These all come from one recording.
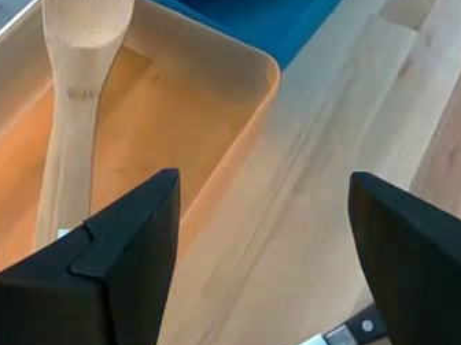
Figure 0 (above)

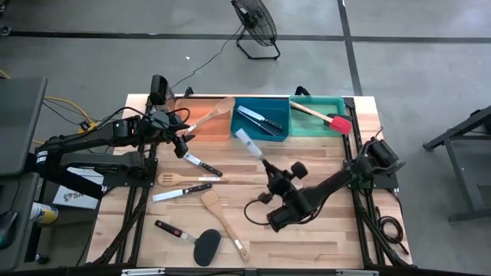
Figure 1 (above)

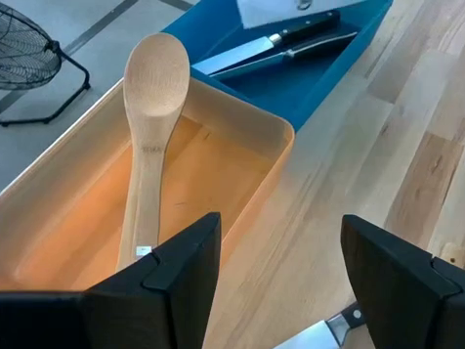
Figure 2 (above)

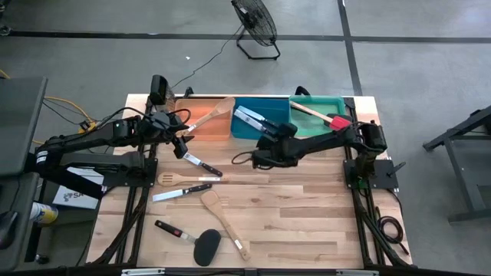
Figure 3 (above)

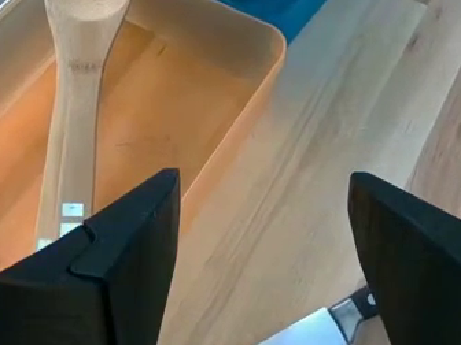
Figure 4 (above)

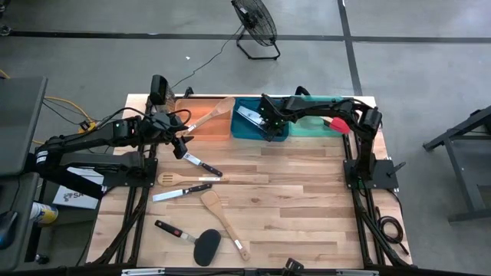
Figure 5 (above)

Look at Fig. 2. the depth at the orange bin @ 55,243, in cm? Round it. 31 cm
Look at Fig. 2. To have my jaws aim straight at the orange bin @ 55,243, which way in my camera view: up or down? down
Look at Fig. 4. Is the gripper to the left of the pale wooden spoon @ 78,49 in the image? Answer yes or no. no
